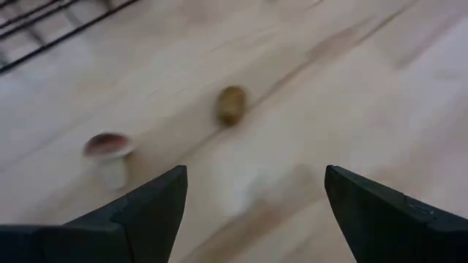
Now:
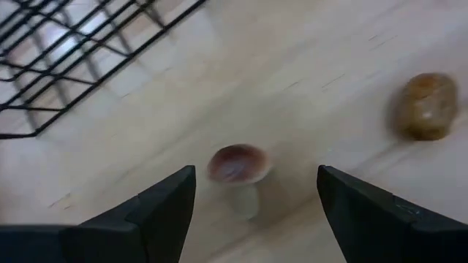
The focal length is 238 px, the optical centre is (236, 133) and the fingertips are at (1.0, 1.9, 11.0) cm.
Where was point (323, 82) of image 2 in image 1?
[172, 91]
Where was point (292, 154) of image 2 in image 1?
[151, 137]
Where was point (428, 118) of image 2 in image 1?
[228, 110]
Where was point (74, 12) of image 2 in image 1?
out of view
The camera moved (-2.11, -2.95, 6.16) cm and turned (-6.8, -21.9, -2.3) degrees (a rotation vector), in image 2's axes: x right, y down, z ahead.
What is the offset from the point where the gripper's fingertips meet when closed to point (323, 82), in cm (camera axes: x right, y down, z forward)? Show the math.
Same point in image 1: (172, 91)
Lens distortion: small
Corrected for the turn = (172, 91) rotated by (6.8, 21.9, 2.3) degrees = (267, 62)
Disparity in x = 267 - 323 = -56 px
Pixels from centre = 267 - 236 = 31 px
Depth = (focal length × move right - pixels from centre × move ahead) / disparity = (238 × (-2.11) - 31 × 6.16) / (-56) = (-502.18 - 190.96) / (-56) = -693.14 / (-56) = 12.4 cm
Right of the camera = (x - centre x) × depth / focal length = (323 - 236) × 12.4 / 238 = 4.5 cm
Down from the camera = (y - centre y) × depth / focal length = (82 - 133) × 12.4 / 238 = -2.7 cm
From the fingertips = (right, down, depth) - fingertips = (4.5, -2.7, 12.4) - (1.0, 1.9, 11.0) = (3.5, -4.6, 1.4) cm
Between the fingers? no
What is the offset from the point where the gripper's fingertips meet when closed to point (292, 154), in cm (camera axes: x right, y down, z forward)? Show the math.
Same point in image 1: (151, 137)
Lens distortion: small
Corrected for the turn = (151, 137) rotated by (6.8, 21.9, 2.3) degrees = (246, 107)
Disparity in y = 107 - 154 = -47 px
Pixels from centre = 107 - 133 = -26 px
Depth = (focal length × move down - pixels from centre × move ahead) / disparity = (238 × (-2.95) - (-26) × 6.16) / (-47) = (-702.1 - (-160.16)) / (-47) = -541.94 / (-47) = 11.5 cm
Right of the camera = (x - centre x) × depth / focal length = (292 - 236) × 11.5 / 238 = 2.7 cm
Down from the camera = (y - centre y) × depth / focal length = (154 - 133) × 11.5 / 238 = 1.0 cm
From the fingertips = (right, down, depth) - fingertips = (2.7, 1.0, 11.5) - (1.0, 1.9, 11.0) = (1.7, -0.9, 0.5) cm
Between the fingers? maybe
